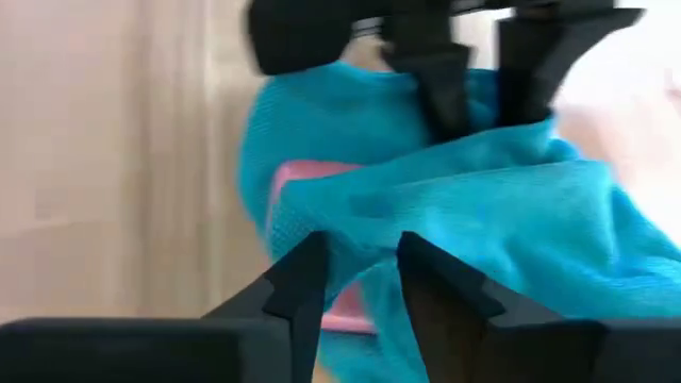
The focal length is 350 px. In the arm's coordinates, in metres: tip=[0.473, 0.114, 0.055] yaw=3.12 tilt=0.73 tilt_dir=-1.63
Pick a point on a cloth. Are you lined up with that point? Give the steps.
Cloth: pixel (500, 195)
Spot straight below the gripper: (371, 254)
Error right in the image ~ 0.055 m
Error up in the image ~ 0.027 m
Image right, in the arm's axes = (cos(yaw), sin(yaw)) = (cos(3.12), sin(3.12)) = (-1.000, 0.022)
Image up, in the arm's axes = (-sin(yaw), cos(yaw)) = (-0.022, -1.000)
Move = error right * image right + error up * image up = 0.055 * (-1.000, 0.022) + 0.027 * (-0.022, -1.000) = (-0.056, -0.026) m
Goal = tip + move = (0.473, 0.114) + (-0.056, -0.026) = (0.417, 0.088) m
Distance to move = sqrt((-0.056)**2 + (-0.026)**2) = 0.062 m
Lined up (within 0.02 m)? 0.062 >= 0.02, so no
